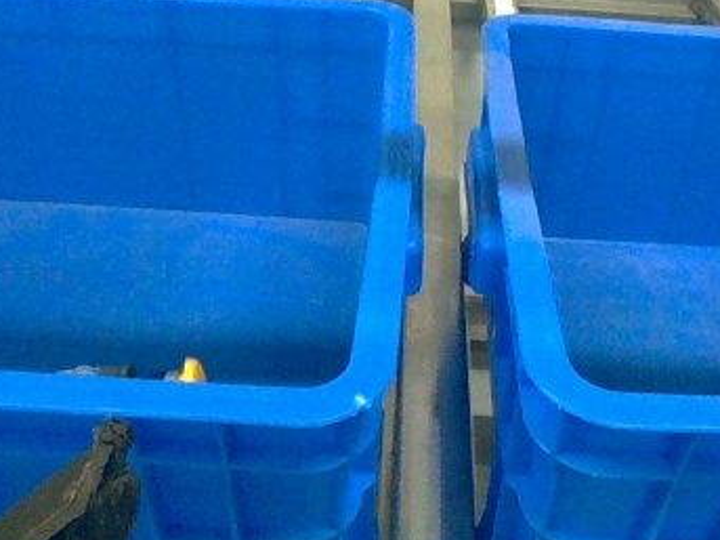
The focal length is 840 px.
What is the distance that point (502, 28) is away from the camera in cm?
48.3

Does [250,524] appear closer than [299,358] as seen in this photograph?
Yes

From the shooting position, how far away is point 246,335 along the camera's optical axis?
506 millimetres

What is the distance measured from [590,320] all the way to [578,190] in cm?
9.1

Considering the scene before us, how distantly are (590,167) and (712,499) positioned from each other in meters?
0.312

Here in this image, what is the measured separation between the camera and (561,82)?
511 millimetres

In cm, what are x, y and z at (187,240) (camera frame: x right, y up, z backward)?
(-11.3, 1.9, -56.8)

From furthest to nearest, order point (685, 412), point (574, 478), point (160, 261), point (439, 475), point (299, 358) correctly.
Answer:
point (160, 261) → point (299, 358) → point (439, 475) → point (574, 478) → point (685, 412)

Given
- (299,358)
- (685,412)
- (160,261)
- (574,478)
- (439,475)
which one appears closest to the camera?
(685,412)

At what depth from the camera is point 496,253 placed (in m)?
0.339

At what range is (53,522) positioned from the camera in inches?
3.26

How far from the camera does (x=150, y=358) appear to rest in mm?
495

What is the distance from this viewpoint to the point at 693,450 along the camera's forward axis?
254mm

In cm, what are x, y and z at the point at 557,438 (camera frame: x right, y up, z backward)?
(6.2, -5.3, -26.3)

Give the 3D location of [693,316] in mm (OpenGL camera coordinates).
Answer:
(215, -30, -535)

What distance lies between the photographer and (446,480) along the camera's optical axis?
0.406 metres

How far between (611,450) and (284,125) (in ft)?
1.106

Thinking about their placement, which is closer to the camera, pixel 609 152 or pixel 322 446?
pixel 322 446

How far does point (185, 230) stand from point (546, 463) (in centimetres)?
35.6

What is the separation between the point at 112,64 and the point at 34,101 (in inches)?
2.44

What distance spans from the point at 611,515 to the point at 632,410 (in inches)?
2.26

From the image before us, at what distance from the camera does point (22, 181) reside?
0.587 m

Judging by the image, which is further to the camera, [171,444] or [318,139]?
[318,139]
